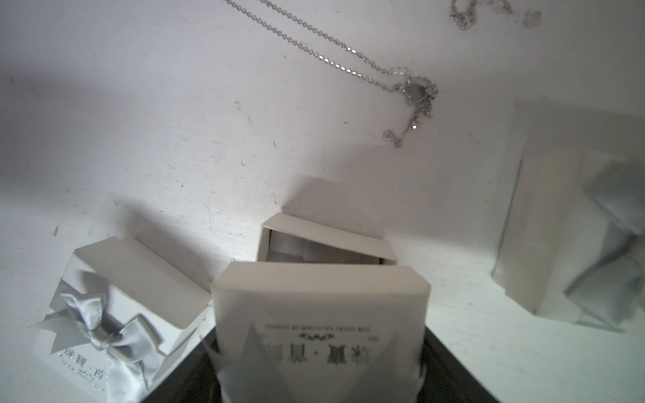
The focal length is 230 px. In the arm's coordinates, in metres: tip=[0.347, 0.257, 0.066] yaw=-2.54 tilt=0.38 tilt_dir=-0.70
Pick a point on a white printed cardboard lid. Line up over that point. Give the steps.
White printed cardboard lid: pixel (321, 314)
Spot straight below the gripper: (322, 328)
Error right in the image ≈ 0.002 m
Error up in the image ≈ 0.019 m
Image right, in the arm's axes = (cos(yaw), sin(yaw)) = (cos(-2.54), sin(-2.54)) = (-0.824, -0.566)
Image up, in the arm's axes = (-sin(yaw), cos(yaw)) = (0.566, -0.824)
Move = error right * image right + error up * image up = 0.002 * (-0.824, -0.566) + 0.019 * (0.566, -0.824) = (0.009, -0.017) m
Goal = tip + move = (0.347, 0.257) + (0.009, -0.017) = (0.356, 0.240) m
Length of the move = sqrt(0.009^2 + (-0.017)^2) = 0.019 m
Lined up already (within 0.02 m)? 0.019 < 0.02, so yes
